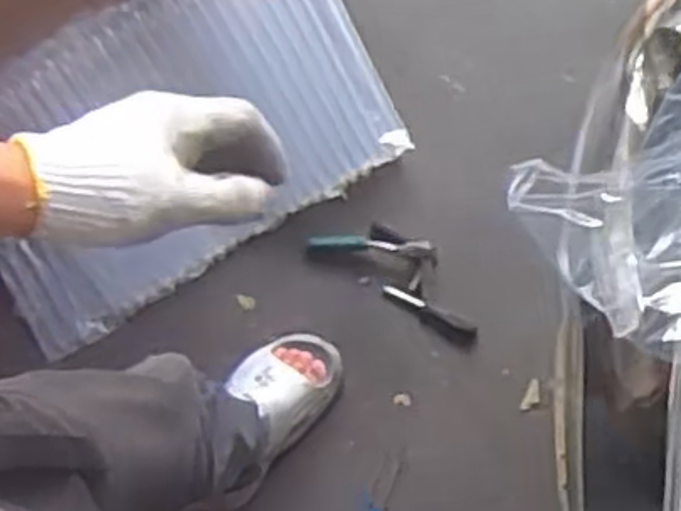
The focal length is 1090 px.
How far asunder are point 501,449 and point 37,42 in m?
0.881

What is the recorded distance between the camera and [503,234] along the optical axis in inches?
61.96

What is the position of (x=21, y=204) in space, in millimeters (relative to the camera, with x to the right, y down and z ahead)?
(-164, -27, 597)

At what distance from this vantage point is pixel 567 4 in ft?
5.762

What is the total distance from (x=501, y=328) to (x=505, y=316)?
1.8 cm

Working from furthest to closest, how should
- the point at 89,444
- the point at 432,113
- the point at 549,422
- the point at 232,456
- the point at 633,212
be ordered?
the point at 432,113 > the point at 549,422 > the point at 232,456 > the point at 89,444 > the point at 633,212

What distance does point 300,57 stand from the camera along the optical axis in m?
1.627

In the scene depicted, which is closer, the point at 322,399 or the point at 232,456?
the point at 232,456

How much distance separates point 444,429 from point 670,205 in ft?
3.469

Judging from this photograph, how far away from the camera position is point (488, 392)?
1.572 meters

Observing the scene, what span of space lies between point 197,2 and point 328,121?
0.250m

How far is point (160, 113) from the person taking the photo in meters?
0.646

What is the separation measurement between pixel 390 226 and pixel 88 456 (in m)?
0.839

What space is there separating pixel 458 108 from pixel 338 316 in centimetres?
38.0

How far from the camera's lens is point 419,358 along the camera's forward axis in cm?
161.2

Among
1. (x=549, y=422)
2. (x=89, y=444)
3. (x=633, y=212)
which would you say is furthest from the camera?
(x=549, y=422)

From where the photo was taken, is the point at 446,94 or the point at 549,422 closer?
the point at 549,422

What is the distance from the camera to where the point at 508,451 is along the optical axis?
1.550 meters

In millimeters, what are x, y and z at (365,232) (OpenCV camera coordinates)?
(39, -34, 1646)

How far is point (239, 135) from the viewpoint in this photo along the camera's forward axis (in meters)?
0.658

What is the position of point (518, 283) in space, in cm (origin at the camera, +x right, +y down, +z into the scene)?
(25.9, 4.0, 157.1)

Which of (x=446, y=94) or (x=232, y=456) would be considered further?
(x=446, y=94)

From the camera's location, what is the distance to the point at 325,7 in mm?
1608
